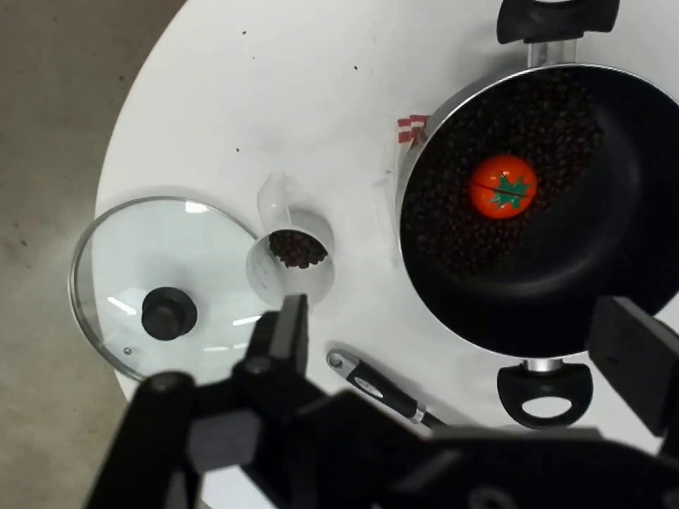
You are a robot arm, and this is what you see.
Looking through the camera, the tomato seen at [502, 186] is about 49.2 centimetres away.
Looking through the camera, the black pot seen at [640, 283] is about 43.8 centimetres away.
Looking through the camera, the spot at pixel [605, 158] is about 47.9 centimetres away.
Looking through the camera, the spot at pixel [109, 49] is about 123.9 centimetres away.
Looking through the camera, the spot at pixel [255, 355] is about 12.2 centimetres away.
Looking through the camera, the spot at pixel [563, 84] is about 45.2 centimetres away.
